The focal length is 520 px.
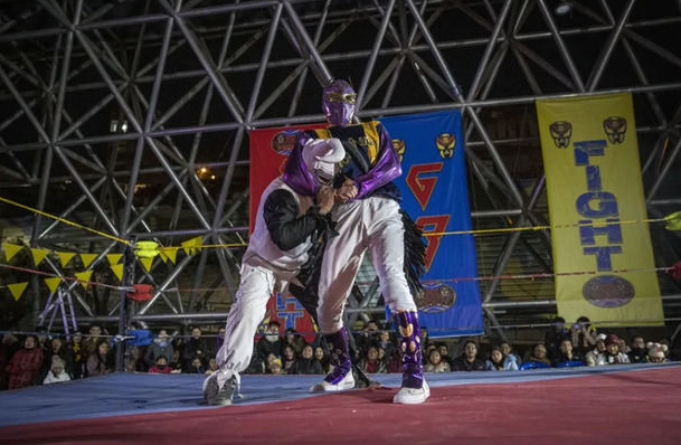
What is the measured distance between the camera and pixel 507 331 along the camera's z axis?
7592 mm

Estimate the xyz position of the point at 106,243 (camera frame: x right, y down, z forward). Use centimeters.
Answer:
(-397, 35, 886)

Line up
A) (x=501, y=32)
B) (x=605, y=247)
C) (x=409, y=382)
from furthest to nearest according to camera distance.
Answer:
(x=501, y=32) → (x=605, y=247) → (x=409, y=382)

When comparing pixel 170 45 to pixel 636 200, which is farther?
pixel 170 45

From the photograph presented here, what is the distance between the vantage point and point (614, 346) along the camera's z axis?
482 cm

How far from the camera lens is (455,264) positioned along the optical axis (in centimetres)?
539

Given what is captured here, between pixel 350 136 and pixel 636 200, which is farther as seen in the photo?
pixel 636 200

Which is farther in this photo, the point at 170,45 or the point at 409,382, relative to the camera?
the point at 170,45

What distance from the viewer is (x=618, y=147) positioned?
5.58 metres

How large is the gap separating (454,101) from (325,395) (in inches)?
200

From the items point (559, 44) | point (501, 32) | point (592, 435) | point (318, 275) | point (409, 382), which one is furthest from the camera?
point (501, 32)

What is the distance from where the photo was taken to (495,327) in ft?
20.1

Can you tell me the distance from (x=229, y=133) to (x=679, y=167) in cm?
655

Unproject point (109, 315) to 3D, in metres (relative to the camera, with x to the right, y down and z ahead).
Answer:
(-3.26, 1.32, 7.34)

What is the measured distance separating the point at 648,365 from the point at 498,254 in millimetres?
4888

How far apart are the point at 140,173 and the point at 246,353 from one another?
7.84m

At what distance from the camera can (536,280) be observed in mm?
7496

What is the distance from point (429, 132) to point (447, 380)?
378 centimetres

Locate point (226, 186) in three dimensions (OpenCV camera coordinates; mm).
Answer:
(-1535, -489, 7019)

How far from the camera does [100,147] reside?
29.2 feet

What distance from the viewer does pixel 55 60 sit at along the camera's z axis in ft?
26.1

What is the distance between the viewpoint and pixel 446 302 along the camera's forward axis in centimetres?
535

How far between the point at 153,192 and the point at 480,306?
6.26m
